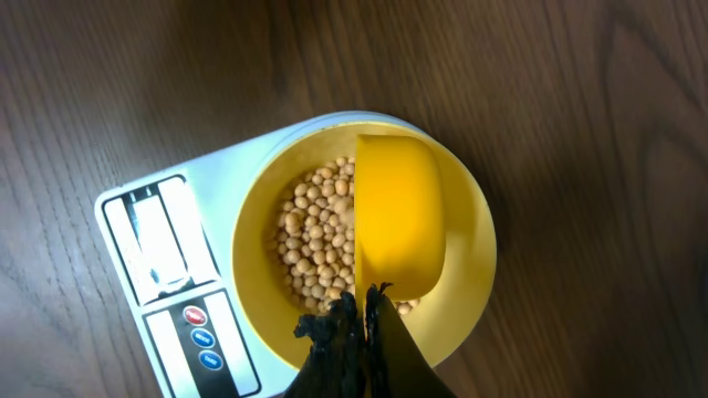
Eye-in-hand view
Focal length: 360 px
<question>Give me a length estimate for the bright yellow scoop.</question>
<answer>Approximately 5.5 centimetres</answer>
<question>How wide is the bright yellow scoop where the fingers would close on it?</question>
<answer>Approximately 2.8 centimetres</answer>
<question>How far does the camera sit from the bright yellow scoop?</question>
<answer>Approximately 11.3 centimetres</answer>
